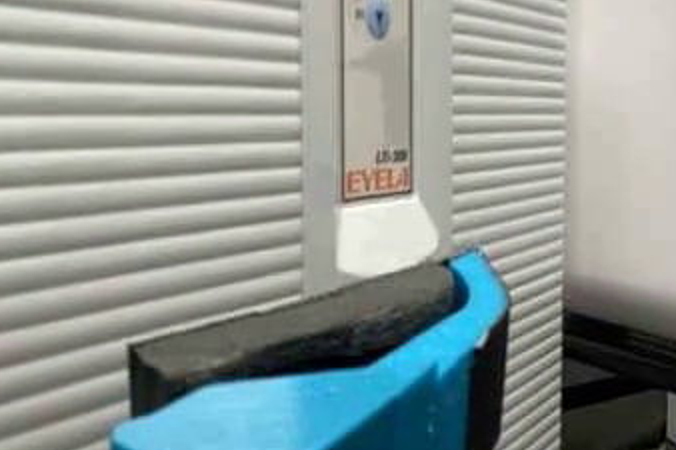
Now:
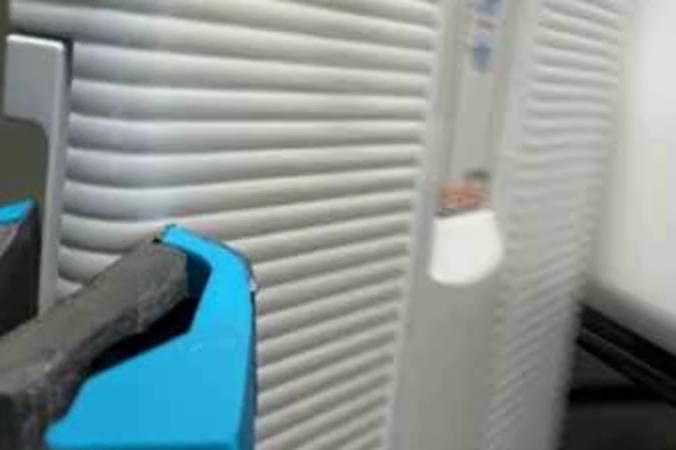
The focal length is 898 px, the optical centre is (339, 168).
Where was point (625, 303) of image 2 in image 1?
[600, 292]
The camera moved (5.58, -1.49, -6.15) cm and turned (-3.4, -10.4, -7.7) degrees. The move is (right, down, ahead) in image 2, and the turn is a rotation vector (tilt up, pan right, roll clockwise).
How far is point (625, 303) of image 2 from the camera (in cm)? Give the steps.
Same point in image 1: (600, 292)
Lens distortion: small
With the camera's turn undone = (600, 292) rotated by (3.4, 10.4, 7.7) degrees = (768, 292)
Shift in x = 768 - 625 = 143 px
Pixels from centre = 768 - 339 = 429 px
Depth = (focal length * move right - pixels from centre * move ahead) / shift = (898 * 5.58 - 429 * (-6.15)) / 143 = (5010.84 - (-2638.35)) / 143 = 7649.19 / 143 = 53.5 cm
